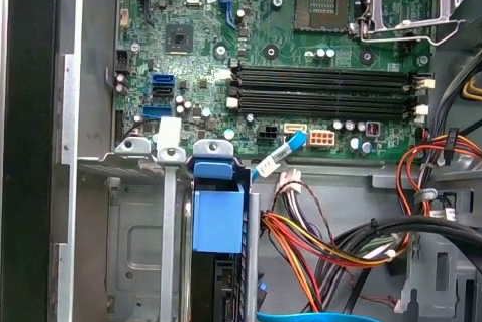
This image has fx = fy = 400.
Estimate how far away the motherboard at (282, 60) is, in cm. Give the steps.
Actual span: about 24.1 cm
Endpoints: (116, 60), (429, 60)
Span in the image = 429 - 116 = 313 px
Distance from the camera = focal length * actual span / span in the image = 400 * 24.1 / 313 = 30.8 cm
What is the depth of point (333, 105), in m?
0.30
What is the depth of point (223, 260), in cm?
17.6
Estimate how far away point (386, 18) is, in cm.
30.8
